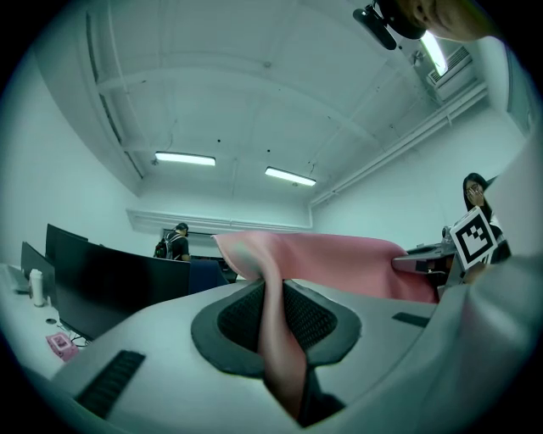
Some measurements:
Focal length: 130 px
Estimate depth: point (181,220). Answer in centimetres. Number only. 264.7
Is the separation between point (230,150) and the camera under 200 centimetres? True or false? False
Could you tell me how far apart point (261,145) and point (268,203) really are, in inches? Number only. 69.6
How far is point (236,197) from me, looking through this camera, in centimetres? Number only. 356.7
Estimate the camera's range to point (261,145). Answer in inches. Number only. 97.8
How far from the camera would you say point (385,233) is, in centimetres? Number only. 202.5
